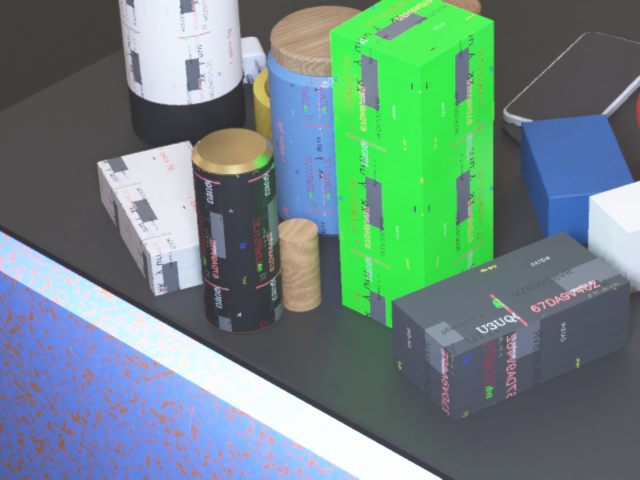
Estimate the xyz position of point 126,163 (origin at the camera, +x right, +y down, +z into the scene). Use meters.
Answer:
(-0.139, -0.055, 1.637)

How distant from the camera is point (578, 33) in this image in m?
1.835

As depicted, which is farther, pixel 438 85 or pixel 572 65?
pixel 572 65

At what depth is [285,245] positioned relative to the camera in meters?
1.509

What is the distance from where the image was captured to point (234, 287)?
149.1 cm

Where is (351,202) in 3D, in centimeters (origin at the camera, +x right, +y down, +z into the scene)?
(2.1, -2.4, 148.4)

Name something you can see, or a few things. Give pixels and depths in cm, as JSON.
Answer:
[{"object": "box", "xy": [411, 148], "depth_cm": 141.9}, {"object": "cylinder", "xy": [300, 264], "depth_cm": 151.5}]

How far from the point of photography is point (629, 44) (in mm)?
1800

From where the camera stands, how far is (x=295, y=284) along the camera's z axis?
5.001 feet

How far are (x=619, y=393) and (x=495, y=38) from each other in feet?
1.535

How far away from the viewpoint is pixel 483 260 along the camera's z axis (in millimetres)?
1516

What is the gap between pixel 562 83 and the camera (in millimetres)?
1755

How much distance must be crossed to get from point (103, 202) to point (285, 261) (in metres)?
0.197

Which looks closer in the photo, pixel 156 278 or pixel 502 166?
pixel 156 278

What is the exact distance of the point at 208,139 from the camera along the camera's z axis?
1.469m

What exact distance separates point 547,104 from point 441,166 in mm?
314

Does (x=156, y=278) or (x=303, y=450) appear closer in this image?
(x=303, y=450)

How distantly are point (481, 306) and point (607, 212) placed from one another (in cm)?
13.9
